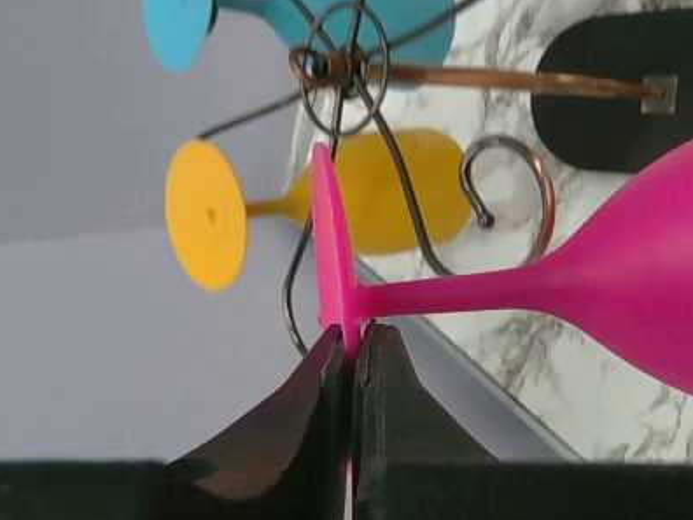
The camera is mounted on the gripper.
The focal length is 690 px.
From where the picture was taken, the spot at pixel (28, 349) is about 580mm away.
From where the picture was taken, the spot at pixel (609, 111) is about 512mm away.
From where the picture was taken, the spot at pixel (340, 373) is about 114mm away.
From where the picture was taken, the spot at pixel (433, 125) is about 672mm away.
From where the picture was taken, the spot at pixel (539, 272) is about 160mm away.
